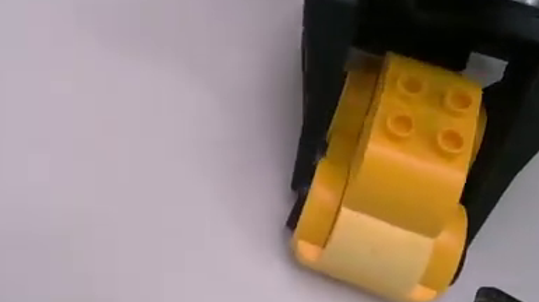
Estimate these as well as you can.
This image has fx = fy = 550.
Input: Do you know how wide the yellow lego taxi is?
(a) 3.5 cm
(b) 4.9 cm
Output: b
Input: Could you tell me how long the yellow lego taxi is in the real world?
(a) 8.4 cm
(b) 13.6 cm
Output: a
